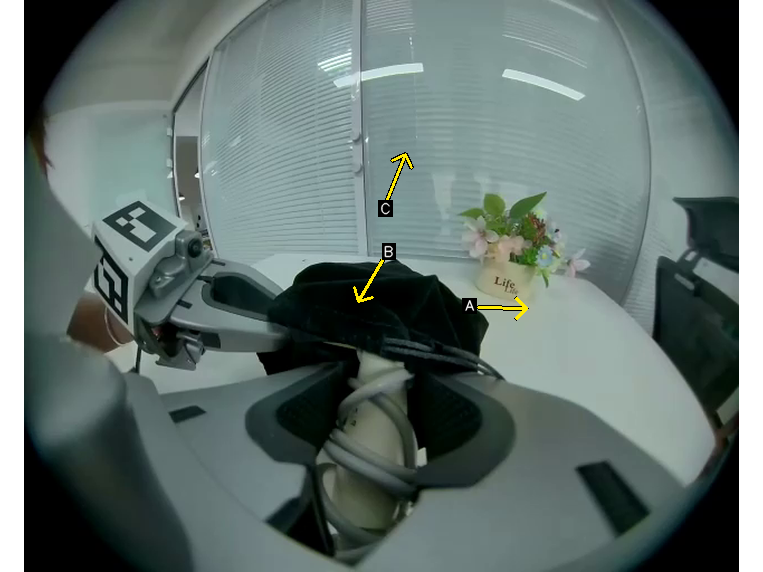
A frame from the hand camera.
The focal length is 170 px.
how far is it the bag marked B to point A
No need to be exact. 34 centimeters
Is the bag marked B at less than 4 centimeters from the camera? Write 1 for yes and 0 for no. 0
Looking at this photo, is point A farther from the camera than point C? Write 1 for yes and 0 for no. 0
